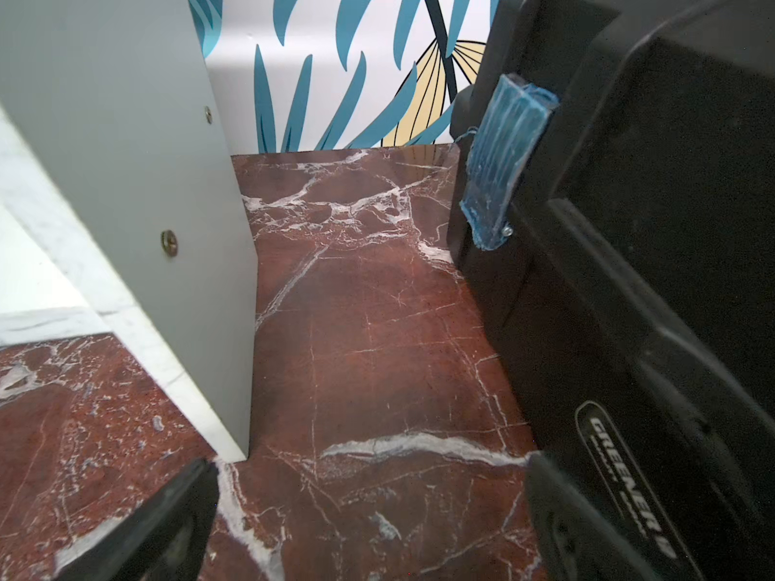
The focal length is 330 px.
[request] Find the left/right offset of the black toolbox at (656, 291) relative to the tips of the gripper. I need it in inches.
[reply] Right 3 in.
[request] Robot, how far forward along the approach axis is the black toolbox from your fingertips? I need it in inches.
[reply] 1 in.
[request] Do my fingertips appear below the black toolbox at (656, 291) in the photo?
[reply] Yes.
